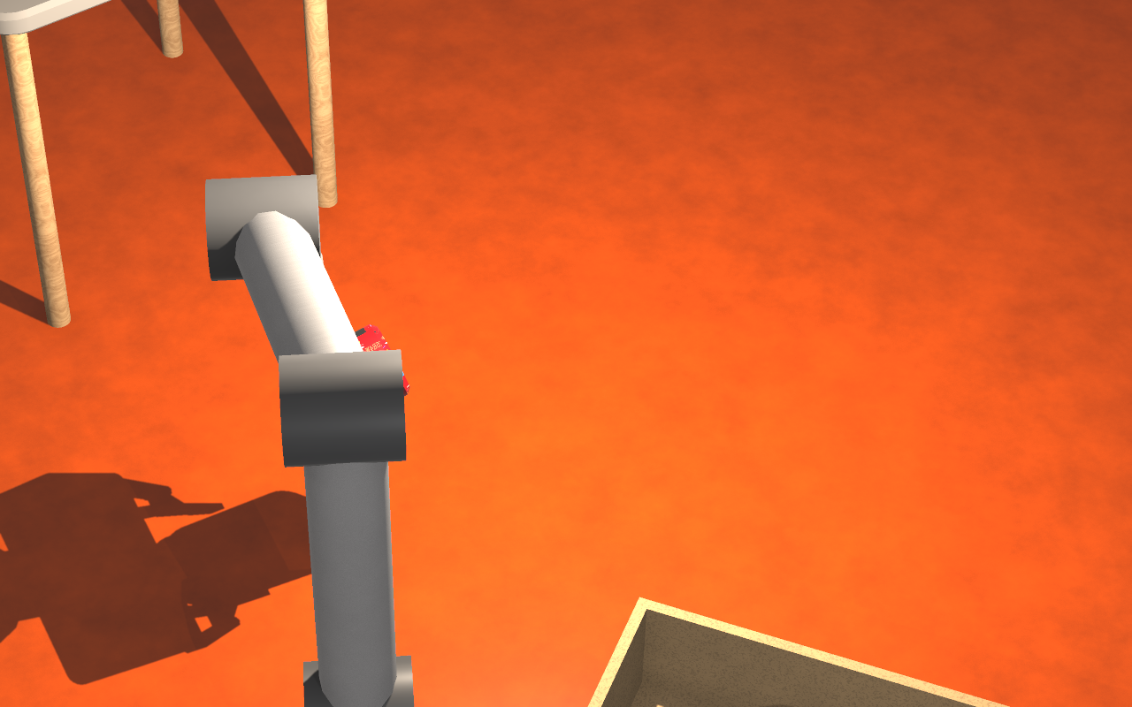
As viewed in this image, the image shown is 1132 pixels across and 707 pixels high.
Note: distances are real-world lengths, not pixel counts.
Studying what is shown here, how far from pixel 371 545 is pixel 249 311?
875 millimetres

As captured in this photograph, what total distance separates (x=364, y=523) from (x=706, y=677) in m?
0.54

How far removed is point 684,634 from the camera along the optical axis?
8.658 ft

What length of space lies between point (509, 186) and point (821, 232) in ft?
1.31

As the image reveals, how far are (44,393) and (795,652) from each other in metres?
0.97

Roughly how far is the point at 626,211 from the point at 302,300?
3.387 ft

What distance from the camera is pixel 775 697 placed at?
8.708 ft

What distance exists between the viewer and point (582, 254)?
3.21 metres

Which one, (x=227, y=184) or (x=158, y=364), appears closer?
(x=227, y=184)

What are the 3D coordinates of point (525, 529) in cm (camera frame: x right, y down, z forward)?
(-4.5, 19.6, 287.2)

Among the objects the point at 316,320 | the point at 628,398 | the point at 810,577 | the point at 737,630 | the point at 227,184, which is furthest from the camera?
the point at 628,398

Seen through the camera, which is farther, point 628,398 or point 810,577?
point 628,398

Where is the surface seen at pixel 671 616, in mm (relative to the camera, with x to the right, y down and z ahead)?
(107, 267, 2628)

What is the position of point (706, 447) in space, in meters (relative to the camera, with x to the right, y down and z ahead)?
(0.161, 0.108, 2.969)

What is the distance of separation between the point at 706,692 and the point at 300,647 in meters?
0.43

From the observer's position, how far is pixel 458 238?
3224 mm

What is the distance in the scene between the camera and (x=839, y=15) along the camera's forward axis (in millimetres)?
3576

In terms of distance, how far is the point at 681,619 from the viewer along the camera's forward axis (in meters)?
2.63

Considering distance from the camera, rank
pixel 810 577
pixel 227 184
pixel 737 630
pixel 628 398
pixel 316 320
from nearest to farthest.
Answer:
pixel 316 320, pixel 227 184, pixel 737 630, pixel 810 577, pixel 628 398

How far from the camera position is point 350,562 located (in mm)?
2304

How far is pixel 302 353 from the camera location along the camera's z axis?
2.24m

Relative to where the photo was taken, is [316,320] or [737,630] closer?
[316,320]

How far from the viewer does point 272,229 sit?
238.7cm
